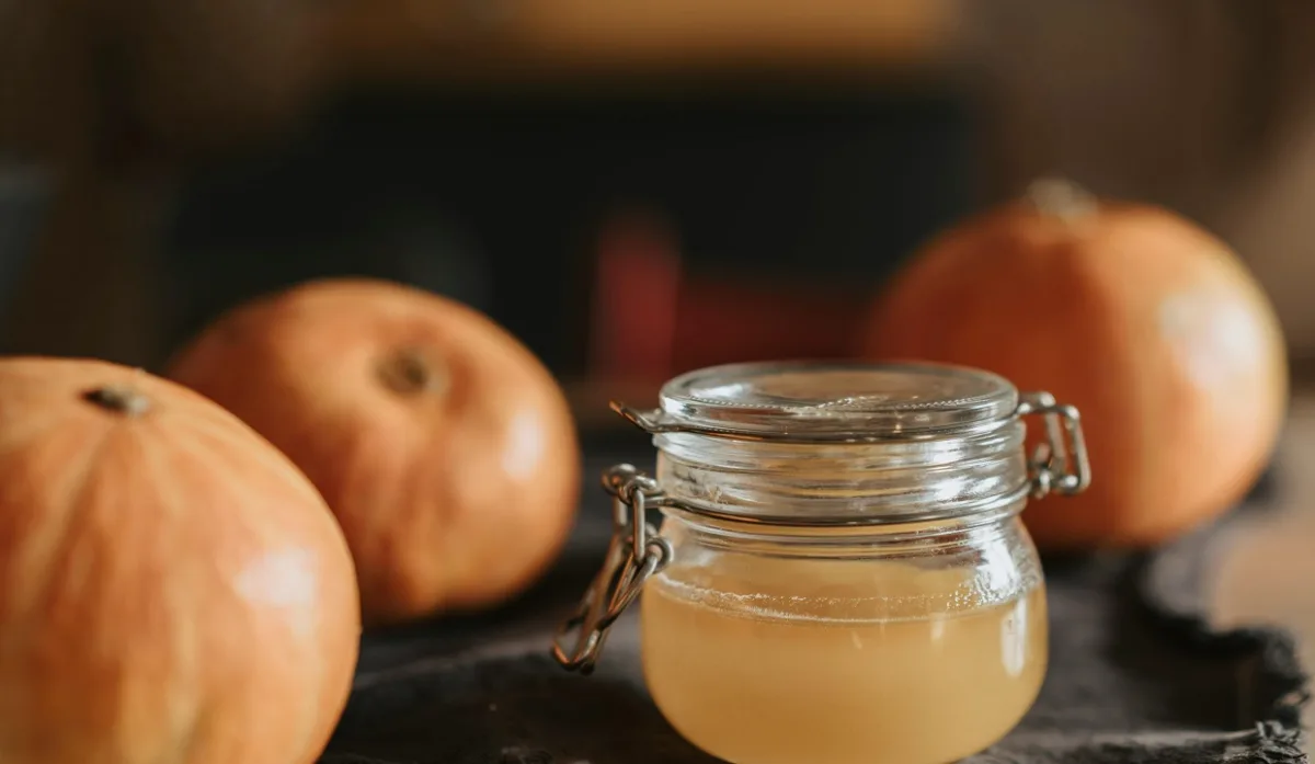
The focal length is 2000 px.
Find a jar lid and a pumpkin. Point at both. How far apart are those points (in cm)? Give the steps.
Jar lid: pixel (831, 401), depth: about 42.1 cm
Pumpkin: pixel (1107, 350), depth: about 57.3 cm
Difference in the image plane: about 9.3 cm
Depth difference = 57.3 - 42.1 = 15.2 cm
Total distance = sqrt(difference in the image plane^2 + depth difference^2) = sqrt(9.3^2 + 15.2^2) = 17.8 cm
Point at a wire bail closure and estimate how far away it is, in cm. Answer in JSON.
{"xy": [655, 550], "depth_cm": 42.6}
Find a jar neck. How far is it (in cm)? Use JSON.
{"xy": [848, 479], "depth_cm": 41.6}
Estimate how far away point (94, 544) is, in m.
0.371
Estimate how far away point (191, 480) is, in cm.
38.4
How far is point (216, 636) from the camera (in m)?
0.375
